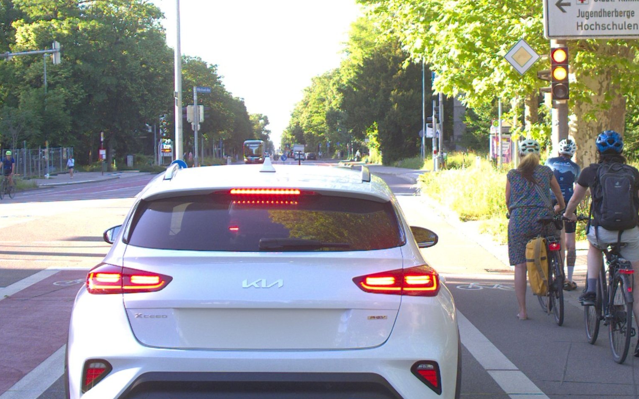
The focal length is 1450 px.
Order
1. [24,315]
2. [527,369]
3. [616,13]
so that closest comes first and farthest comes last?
1. [527,369]
2. [24,315]
3. [616,13]

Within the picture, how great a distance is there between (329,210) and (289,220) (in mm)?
190

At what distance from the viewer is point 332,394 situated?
20.0 feet

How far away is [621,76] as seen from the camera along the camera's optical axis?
2556cm

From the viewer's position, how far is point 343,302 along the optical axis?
6.15m

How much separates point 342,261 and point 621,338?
212 inches

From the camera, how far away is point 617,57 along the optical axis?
83.7 ft

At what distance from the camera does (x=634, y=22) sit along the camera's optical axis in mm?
22216

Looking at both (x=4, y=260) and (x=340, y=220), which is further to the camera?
(x=4, y=260)

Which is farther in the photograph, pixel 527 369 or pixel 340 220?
pixel 527 369

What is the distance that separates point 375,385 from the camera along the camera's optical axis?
20.0ft

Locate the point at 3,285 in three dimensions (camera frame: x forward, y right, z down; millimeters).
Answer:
(17005, -3707, 1002)

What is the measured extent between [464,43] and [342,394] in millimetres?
18061

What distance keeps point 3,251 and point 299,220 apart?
16.6 meters

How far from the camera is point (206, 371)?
6.10 meters

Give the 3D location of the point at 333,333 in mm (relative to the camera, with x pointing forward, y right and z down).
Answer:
(6084, 56, 560)

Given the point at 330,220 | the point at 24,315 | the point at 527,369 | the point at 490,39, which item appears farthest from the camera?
the point at 490,39

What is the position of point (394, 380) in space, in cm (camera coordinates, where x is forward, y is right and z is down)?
(618, 32, 77)

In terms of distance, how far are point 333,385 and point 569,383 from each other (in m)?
4.44

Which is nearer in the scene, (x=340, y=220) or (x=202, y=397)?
(x=202, y=397)

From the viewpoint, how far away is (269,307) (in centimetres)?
611

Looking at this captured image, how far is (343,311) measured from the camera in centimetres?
612

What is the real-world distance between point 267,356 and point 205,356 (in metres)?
0.26
